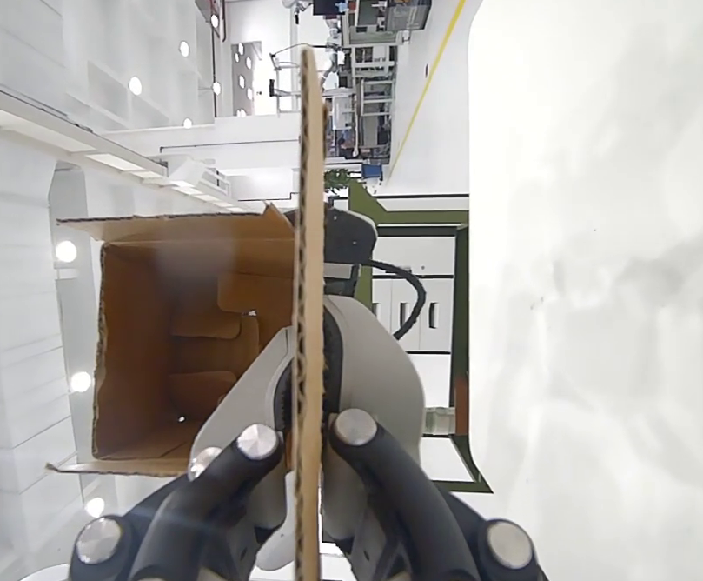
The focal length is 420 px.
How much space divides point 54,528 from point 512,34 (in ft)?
18.037

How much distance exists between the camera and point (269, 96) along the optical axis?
20.660 ft

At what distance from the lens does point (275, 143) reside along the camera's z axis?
5576 mm

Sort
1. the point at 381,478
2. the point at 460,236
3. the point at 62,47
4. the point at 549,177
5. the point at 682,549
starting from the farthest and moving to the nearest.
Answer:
the point at 62,47 > the point at 460,236 > the point at 549,177 > the point at 682,549 > the point at 381,478

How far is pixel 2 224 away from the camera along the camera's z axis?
3.848 m

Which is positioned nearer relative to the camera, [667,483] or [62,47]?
[667,483]

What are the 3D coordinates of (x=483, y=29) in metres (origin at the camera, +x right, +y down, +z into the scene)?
(0.157, -0.316, 0.529)

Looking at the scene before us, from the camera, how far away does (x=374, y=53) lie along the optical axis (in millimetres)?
5304

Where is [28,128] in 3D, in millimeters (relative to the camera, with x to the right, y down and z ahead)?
(-3183, -1606, 3858)

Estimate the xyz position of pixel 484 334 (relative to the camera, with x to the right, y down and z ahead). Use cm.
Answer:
(16.9, 5.8, 55.4)

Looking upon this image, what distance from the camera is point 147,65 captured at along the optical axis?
19.117 ft

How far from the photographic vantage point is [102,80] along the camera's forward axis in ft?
16.411

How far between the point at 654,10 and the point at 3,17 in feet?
18.345

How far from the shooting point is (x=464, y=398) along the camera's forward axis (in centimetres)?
108.5

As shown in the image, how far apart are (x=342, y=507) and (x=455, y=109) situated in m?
3.406

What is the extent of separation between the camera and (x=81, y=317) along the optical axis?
14.793 ft

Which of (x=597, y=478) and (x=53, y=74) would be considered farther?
(x=53, y=74)

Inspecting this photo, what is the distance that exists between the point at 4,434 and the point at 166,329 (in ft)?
16.237

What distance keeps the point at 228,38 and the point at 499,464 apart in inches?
305.31

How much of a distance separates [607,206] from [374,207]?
64.9 cm

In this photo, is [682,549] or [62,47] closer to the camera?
[682,549]

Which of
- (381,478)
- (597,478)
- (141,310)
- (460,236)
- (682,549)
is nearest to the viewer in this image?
(381,478)

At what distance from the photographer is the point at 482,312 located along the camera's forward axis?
1.839ft
